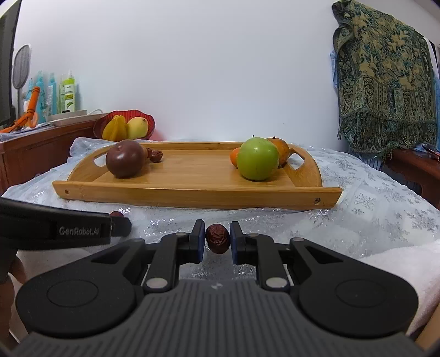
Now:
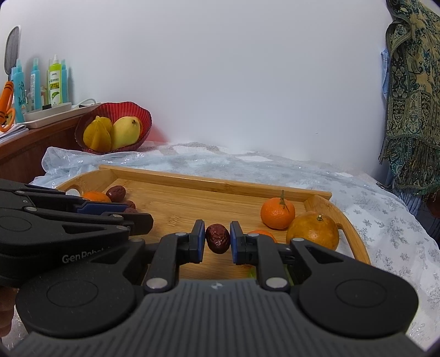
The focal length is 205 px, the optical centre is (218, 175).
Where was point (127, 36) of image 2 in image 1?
[129, 57]
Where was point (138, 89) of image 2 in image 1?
[140, 100]
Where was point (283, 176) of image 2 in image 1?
hidden
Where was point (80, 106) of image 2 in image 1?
[92, 114]
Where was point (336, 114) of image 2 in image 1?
[297, 107]
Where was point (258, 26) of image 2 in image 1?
[231, 46]
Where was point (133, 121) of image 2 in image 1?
[144, 120]
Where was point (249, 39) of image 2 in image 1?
[225, 56]
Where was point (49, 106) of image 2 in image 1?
[68, 111]
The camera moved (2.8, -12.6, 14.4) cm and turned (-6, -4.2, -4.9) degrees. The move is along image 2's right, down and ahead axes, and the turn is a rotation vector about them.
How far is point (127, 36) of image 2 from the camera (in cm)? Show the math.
Same point in image 1: (129, 57)
Lens distortion: too large to triangulate
Depth ≈ 51.1 cm
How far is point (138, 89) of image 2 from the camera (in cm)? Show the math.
Same point in image 1: (140, 100)
Lens distortion: too large to triangulate
Depth ≈ 58.6 cm
